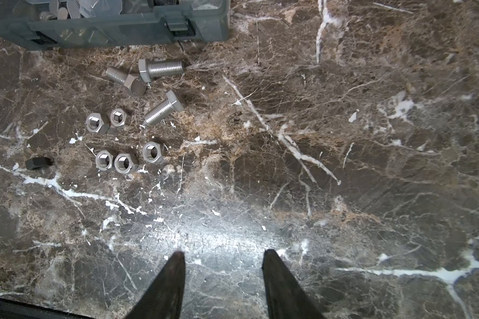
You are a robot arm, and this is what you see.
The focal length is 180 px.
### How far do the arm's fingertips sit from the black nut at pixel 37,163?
11.2 inches

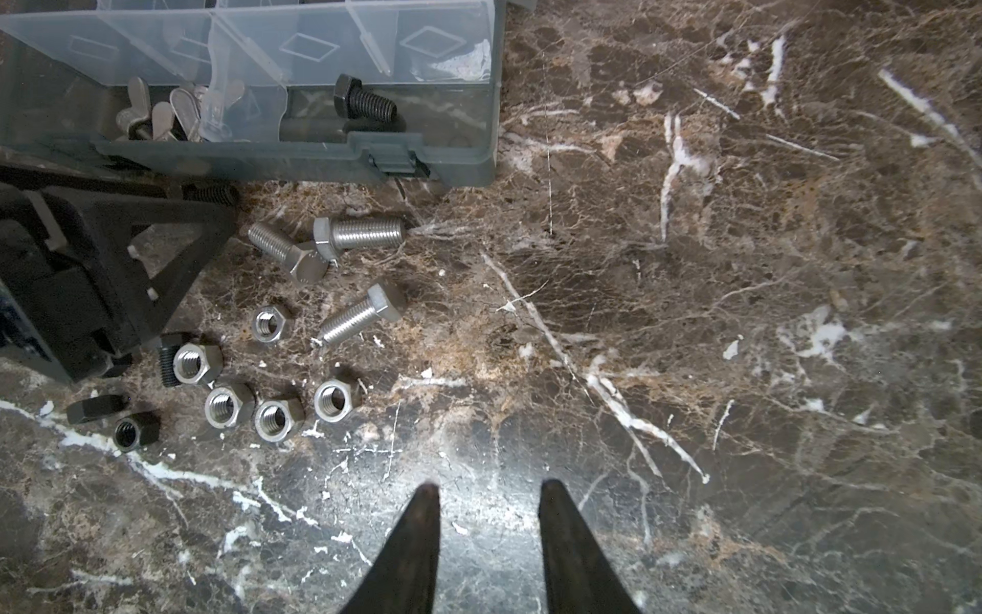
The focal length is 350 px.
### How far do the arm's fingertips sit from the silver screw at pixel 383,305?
4.9 inches

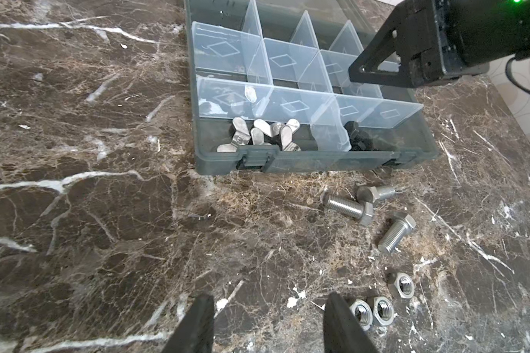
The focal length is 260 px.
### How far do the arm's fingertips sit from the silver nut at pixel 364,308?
7.5 inches

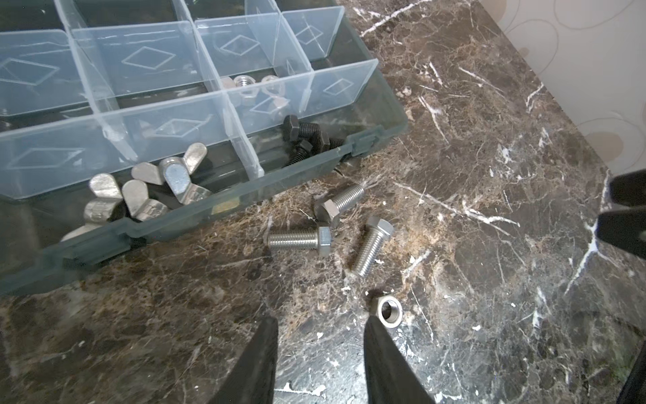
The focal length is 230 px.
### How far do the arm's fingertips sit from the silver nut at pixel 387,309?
5.0 inches

